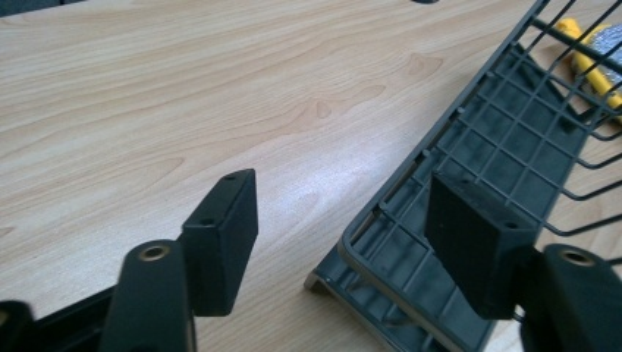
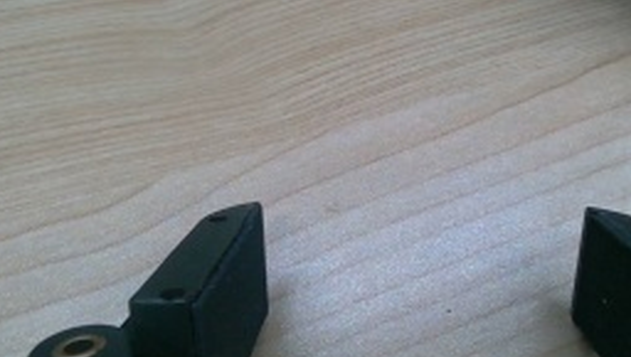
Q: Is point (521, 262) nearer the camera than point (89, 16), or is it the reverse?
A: Depth-wise, of point (521, 262) and point (89, 16), the nearer is point (521, 262).
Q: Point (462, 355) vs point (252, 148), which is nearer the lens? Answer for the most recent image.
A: Between point (462, 355) and point (252, 148), the one that comes first in depth is point (462, 355).
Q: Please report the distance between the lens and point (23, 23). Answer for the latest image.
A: Point (23, 23) sits 162 mm from the camera.
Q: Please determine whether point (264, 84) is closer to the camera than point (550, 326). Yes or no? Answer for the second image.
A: no
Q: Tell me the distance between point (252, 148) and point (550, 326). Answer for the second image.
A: From point (252, 148) to point (550, 326) it is 79 mm.
